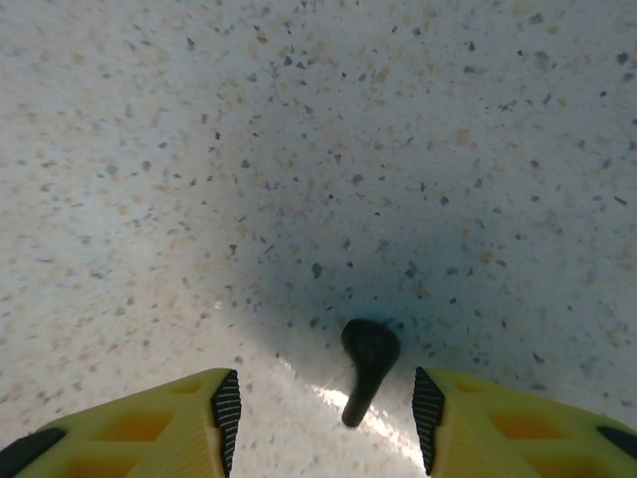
Check the photo: how much farther is the spot at column 167, row 310 than the spot at column 54, row 435?
=> 0.070 meters
The black earbud at column 367, row 363 — depth?
=> 0.105 meters
Estimate depth: the spot at column 390, row 354.
=> 0.104 meters
Please tell me the depth of the speckled table at column 299, row 148 as seen from the camera.
=> 0.114 meters
In the actual world, the black earbud at column 367, row 363 is how far from the speckled table at column 299, row 148?
=> 0.064 meters
How far away from the viewer does the spot at column 236, row 177 sit?
=> 0.120 meters
Tell me how far it is between the spot at column 464, row 259 and the spot at column 54, row 435.
=> 0.095 meters
